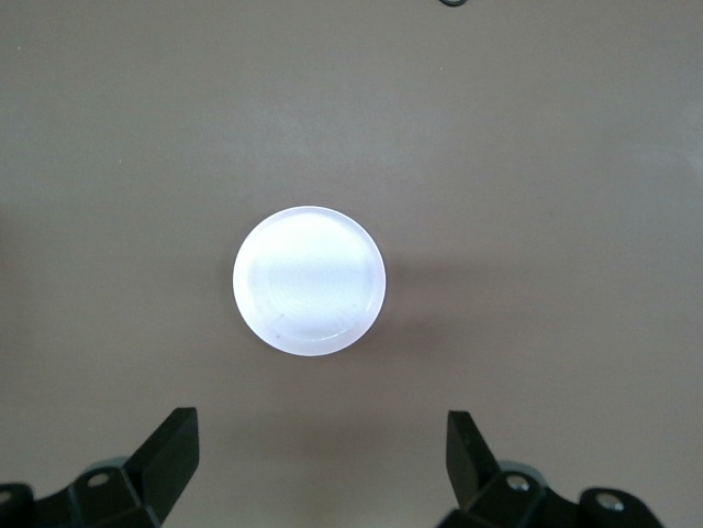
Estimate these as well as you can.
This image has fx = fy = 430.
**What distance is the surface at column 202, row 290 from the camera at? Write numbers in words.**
fifty-three centimetres

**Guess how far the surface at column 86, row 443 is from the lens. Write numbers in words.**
fifty-six centimetres

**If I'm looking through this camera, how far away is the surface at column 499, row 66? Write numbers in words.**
fifty centimetres

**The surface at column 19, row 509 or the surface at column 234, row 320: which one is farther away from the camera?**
the surface at column 234, row 320

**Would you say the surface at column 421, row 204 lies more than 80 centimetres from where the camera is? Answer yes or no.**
no

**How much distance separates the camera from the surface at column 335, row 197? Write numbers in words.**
fifty-two centimetres

